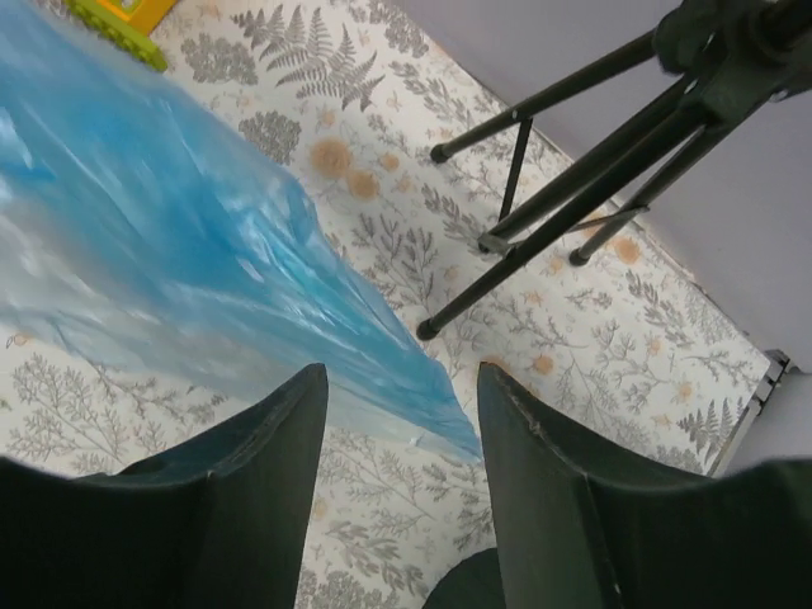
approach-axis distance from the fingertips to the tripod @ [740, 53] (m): 0.122
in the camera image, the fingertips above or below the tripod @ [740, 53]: below
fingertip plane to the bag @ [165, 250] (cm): 22.0
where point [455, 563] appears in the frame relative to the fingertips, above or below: below
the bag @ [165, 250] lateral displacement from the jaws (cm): left by 19.9
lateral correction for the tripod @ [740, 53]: right
